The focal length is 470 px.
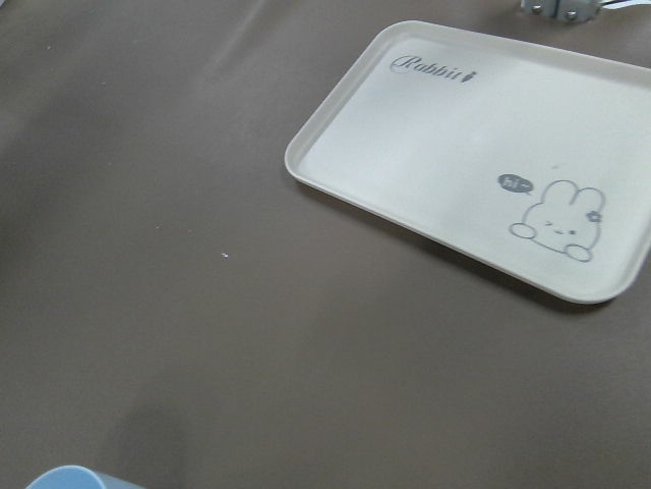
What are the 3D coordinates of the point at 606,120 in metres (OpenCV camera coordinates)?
(0.232, -0.101, 0.388)

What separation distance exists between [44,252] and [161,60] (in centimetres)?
28.3

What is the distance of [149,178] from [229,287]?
0.179 metres

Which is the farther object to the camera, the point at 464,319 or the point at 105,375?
the point at 105,375

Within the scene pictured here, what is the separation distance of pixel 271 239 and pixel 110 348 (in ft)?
0.556

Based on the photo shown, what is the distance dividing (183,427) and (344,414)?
0.126 metres

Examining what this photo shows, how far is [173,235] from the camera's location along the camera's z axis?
1.499 feet

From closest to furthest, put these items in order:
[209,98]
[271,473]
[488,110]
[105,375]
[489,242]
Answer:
[271,473] < [489,242] < [105,375] < [488,110] < [209,98]

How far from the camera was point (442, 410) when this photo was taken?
0.317m

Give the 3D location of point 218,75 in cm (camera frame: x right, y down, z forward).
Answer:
(-12.9, -19.9, 56.0)

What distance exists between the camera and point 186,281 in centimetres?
42.5

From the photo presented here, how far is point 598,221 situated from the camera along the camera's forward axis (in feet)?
1.144

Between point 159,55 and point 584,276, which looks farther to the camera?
point 159,55

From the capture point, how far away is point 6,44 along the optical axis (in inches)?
29.46

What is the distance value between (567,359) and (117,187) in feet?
1.500

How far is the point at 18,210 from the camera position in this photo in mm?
538

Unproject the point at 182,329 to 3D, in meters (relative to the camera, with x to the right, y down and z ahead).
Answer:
(-0.123, 0.074, 0.402)

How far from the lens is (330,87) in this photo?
50.0cm

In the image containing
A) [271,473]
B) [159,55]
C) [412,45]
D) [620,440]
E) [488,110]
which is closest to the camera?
[620,440]

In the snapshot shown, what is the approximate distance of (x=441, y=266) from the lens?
0.368m

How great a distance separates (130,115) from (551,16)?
1.557ft

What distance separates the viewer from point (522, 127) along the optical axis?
40.8 cm

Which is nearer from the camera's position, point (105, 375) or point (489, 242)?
point (489, 242)
